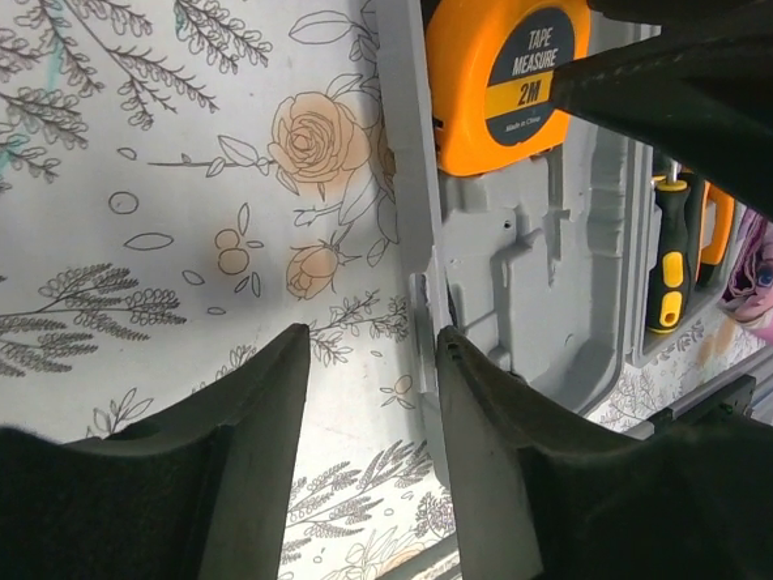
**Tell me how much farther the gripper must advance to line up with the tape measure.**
Roughly 5.6 cm.

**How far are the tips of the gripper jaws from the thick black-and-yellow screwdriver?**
Roughly 19.4 cm.

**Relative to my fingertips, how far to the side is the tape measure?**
3.8 cm to the right.

